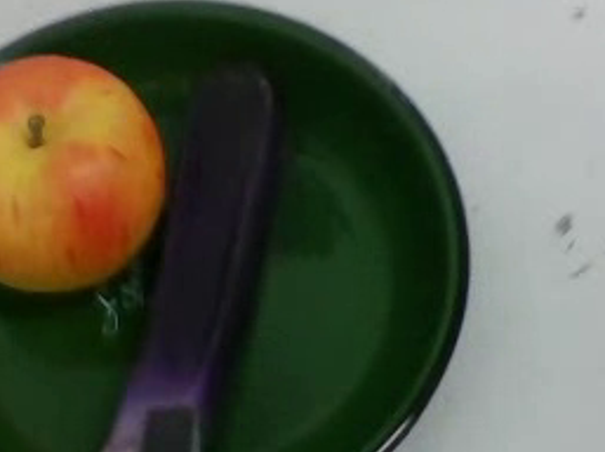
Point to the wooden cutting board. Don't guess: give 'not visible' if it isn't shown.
not visible
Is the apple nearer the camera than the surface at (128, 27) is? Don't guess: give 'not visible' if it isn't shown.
Yes.
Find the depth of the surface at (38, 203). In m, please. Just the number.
0.480
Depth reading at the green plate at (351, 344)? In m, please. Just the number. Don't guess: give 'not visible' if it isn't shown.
0.520
